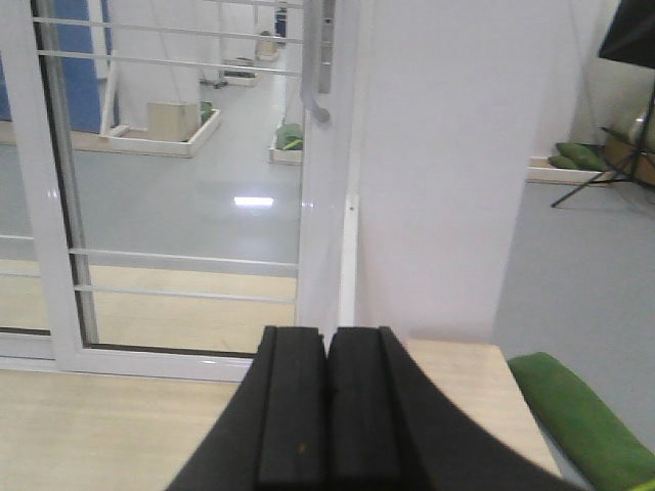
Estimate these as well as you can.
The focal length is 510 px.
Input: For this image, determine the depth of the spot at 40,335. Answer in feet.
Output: 4.8 ft
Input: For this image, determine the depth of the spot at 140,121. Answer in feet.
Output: 3.9 ft
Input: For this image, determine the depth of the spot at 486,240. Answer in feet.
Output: 4.2 ft
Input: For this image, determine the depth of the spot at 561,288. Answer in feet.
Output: 7.1 ft
